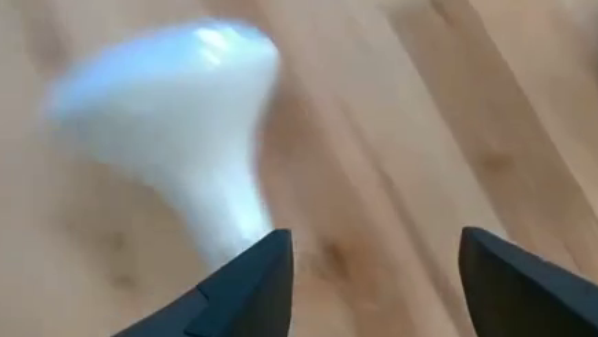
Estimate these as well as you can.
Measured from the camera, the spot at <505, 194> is 21.1 cm away.
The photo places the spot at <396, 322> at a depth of 20.5 cm.
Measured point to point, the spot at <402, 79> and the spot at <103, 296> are 18.0 cm apart.
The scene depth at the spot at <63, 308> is 22.1 cm.
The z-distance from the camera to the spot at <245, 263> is 8.5 cm.
